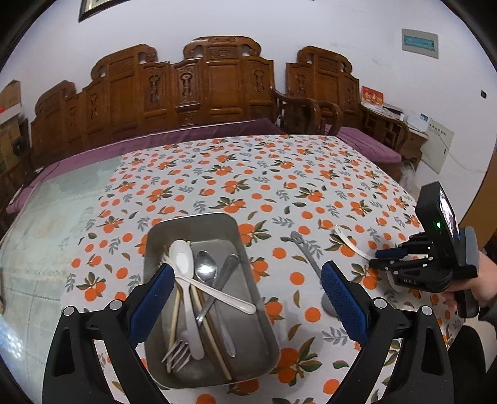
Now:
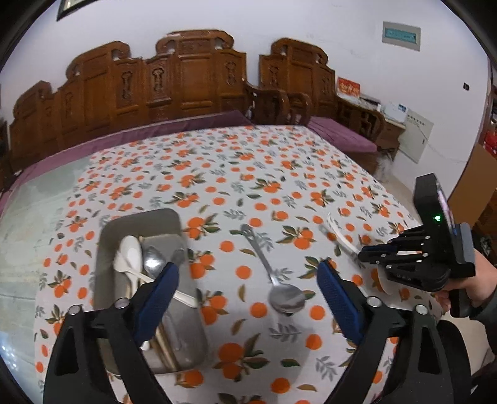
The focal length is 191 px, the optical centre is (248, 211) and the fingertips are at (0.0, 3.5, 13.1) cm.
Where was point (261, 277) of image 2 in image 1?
[313, 283]
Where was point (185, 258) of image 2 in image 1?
[238, 264]
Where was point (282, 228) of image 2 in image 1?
[329, 236]
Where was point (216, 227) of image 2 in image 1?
[267, 234]
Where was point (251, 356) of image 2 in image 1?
[306, 359]
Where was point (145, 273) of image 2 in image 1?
[196, 279]
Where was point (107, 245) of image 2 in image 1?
[152, 248]
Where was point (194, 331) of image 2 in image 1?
[251, 338]
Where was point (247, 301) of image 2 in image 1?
[302, 306]
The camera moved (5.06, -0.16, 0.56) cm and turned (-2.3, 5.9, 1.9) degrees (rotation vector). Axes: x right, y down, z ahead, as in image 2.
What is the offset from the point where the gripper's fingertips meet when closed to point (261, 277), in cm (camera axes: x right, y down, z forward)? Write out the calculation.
Same point in image 1: (313, 283)
Lens distortion: too large to triangulate
Depth: about 24.7 cm
Right of the camera: about 1.7 cm
Down from the camera: about 8.9 cm
Offset = (right, down, depth) - fingertips = (1.7, 8.9, 24.7) - (0.0, 3.5, 13.1) = (1.7, 5.4, 11.6) cm
Between the fingers? no
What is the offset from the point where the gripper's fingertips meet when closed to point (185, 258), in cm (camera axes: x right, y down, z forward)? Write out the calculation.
Same point in image 1: (238, 264)
Lens distortion: too large to triangulate
Depth: about 25.6 cm
Right of the camera: about -8.8 cm
Down from the camera: about 6.7 cm
Offset = (right, down, depth) - fingertips = (-8.8, 6.7, 25.6) - (0.0, 3.5, 13.1) = (-8.8, 3.2, 12.5) cm
Between the fingers? no
